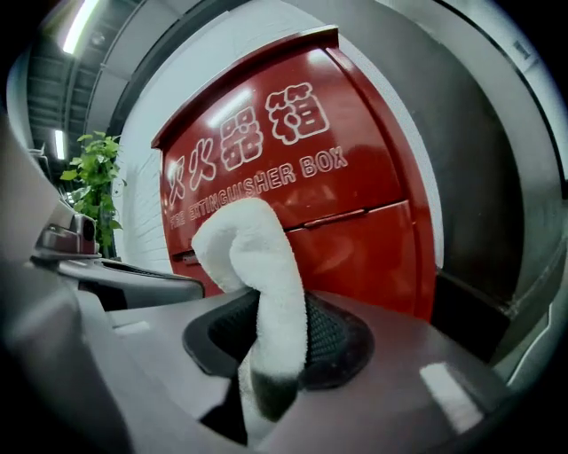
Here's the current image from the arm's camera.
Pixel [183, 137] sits 16.5 cm from the camera.
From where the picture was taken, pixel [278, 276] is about 8.3 cm away.
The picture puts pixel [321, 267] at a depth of 10.6 cm.
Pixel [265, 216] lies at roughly 9.5 cm from the camera.
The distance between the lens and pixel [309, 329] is 7.8 cm.
